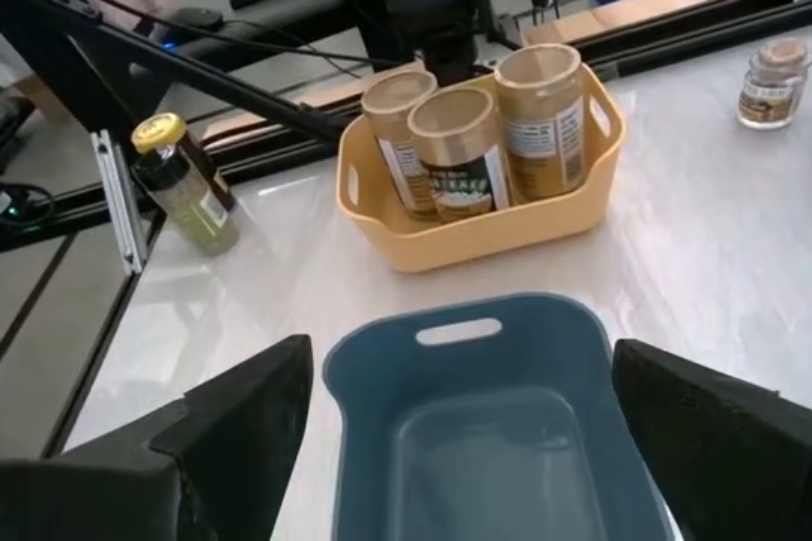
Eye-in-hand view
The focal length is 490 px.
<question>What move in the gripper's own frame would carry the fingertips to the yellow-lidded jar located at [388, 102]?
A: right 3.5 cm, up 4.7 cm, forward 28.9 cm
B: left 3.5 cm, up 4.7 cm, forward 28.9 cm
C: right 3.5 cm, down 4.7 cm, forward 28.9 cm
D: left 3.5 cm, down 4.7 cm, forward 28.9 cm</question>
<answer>B</answer>
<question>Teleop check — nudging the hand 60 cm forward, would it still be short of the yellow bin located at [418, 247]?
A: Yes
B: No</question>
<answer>B</answer>
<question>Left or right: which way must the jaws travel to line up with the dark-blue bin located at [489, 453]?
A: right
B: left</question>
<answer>A</answer>
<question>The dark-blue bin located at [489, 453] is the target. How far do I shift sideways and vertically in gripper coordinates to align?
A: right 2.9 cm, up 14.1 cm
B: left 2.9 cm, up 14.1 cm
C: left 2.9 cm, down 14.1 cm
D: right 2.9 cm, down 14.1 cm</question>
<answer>D</answer>
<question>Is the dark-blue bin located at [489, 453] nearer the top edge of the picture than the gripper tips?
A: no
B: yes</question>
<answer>A</answer>
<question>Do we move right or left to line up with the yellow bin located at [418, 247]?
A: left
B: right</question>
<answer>A</answer>
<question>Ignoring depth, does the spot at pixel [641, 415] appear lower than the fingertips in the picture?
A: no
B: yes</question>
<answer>B</answer>
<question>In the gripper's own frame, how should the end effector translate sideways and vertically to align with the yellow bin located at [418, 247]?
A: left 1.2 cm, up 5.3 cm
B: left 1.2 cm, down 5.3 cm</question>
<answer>B</answer>
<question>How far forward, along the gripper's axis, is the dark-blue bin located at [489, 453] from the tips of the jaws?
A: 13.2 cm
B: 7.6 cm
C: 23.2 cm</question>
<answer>A</answer>
